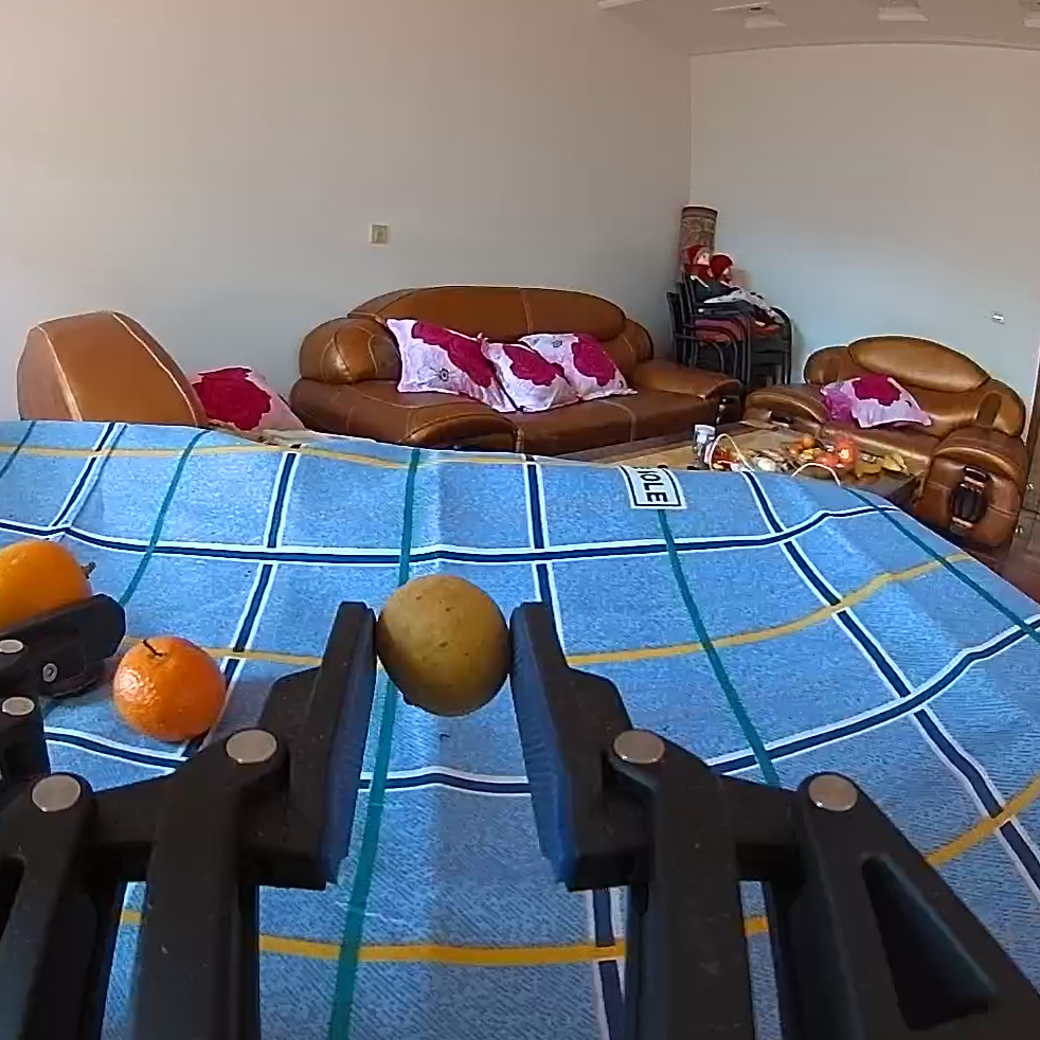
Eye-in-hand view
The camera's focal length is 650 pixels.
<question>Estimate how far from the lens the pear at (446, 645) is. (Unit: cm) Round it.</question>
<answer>Around 11 cm.</answer>
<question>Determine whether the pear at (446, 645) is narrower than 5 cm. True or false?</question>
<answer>true</answer>
